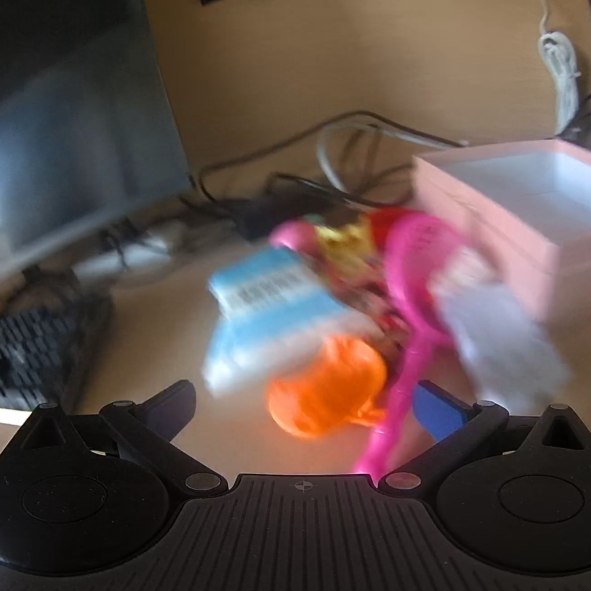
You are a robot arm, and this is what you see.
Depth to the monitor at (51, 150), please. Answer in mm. 252
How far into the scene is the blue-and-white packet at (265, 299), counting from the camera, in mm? 198
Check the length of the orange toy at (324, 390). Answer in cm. 6.1
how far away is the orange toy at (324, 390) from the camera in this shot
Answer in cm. 16.1
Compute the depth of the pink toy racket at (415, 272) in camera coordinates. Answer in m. 0.201
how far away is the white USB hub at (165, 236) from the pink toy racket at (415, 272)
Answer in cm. 30.7
